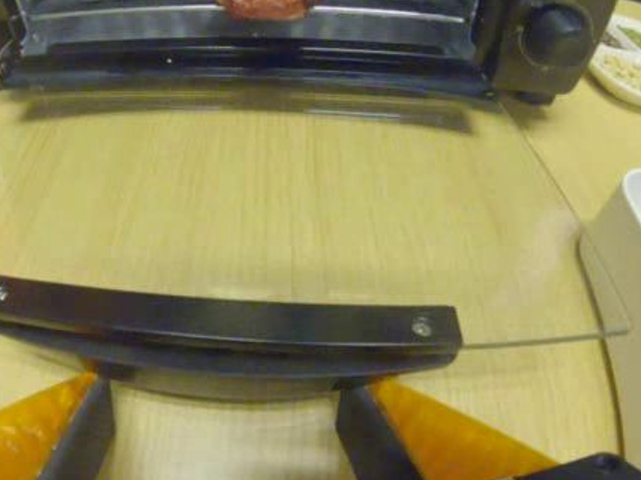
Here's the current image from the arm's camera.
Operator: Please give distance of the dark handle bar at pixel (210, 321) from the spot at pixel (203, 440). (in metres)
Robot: 0.048
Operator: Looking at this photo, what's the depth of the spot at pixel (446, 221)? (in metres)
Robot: 0.205
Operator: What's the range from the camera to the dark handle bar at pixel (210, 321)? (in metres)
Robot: 0.126
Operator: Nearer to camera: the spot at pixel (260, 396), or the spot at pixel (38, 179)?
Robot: spot at pixel (260, 396)
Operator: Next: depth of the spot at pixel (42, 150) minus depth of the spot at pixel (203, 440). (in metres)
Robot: 0.081
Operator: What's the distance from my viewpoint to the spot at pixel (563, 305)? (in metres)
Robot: 0.177
